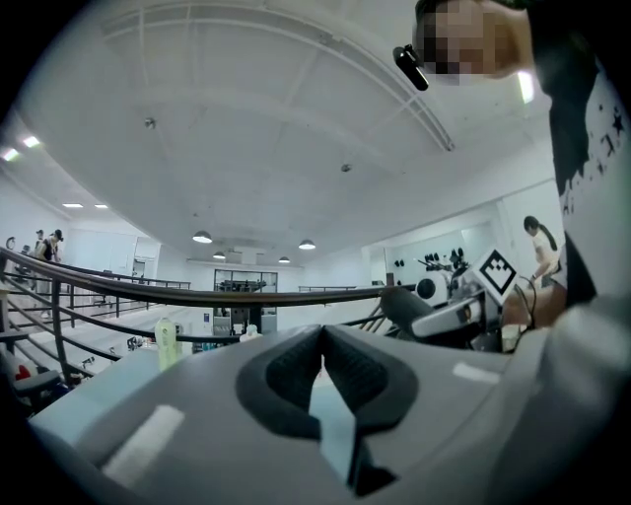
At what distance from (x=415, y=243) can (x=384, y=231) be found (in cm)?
201.7

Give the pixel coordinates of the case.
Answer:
[414,305]

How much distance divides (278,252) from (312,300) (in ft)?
18.718

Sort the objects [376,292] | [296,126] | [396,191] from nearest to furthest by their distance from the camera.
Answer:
1. [376,292]
2. [296,126]
3. [396,191]

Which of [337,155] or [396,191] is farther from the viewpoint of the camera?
[396,191]

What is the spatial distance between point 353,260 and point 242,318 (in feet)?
21.802

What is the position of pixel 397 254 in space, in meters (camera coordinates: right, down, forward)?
(2.915, 0.111, 5.187)

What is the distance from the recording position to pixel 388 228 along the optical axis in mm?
3444

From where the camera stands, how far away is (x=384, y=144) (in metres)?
2.455

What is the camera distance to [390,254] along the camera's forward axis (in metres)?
5.332

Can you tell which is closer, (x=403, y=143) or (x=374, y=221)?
(x=403, y=143)

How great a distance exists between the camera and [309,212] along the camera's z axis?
485.6 cm

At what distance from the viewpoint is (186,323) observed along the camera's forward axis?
5.111 m

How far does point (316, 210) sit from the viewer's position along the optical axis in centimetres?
478.1

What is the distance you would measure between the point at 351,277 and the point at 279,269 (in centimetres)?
301.7

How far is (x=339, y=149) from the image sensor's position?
8.648 ft

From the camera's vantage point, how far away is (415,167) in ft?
9.172

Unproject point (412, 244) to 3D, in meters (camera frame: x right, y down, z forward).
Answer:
(3.256, -0.277, 4.731)
